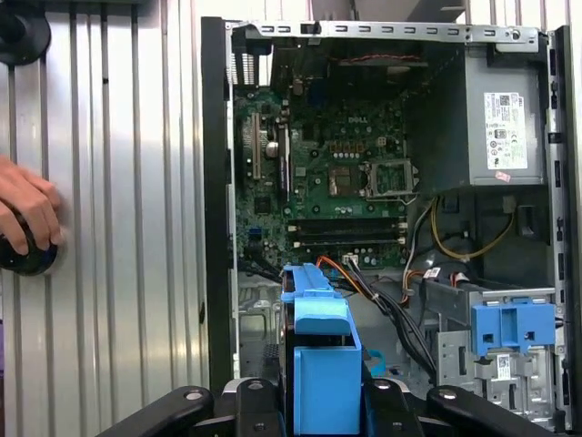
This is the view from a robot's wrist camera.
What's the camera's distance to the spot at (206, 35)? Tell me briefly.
12.7 inches.
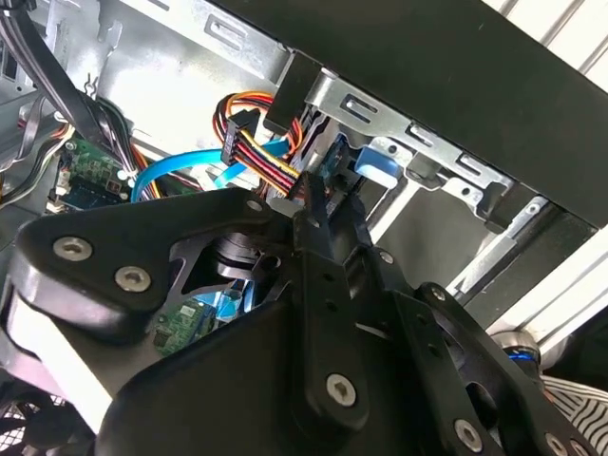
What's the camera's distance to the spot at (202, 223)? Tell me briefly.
3.7 inches.
